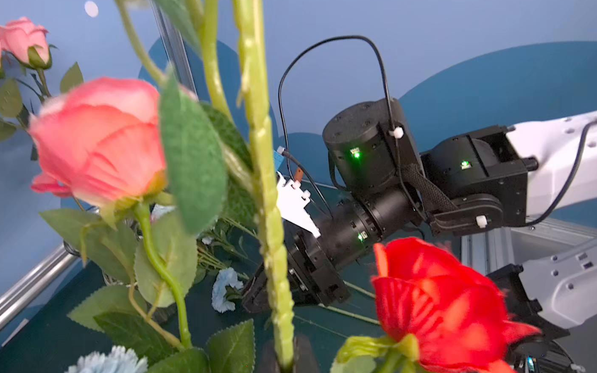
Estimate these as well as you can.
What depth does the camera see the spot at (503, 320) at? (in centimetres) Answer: 13.7 centimetres
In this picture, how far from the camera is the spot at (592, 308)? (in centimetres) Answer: 32.9 centimetres
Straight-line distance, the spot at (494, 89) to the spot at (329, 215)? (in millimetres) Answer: 438 millimetres
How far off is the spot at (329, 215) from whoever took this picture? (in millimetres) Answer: 287 millimetres
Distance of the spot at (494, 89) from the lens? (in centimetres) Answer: 52.3 centimetres
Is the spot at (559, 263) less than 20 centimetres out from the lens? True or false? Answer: false
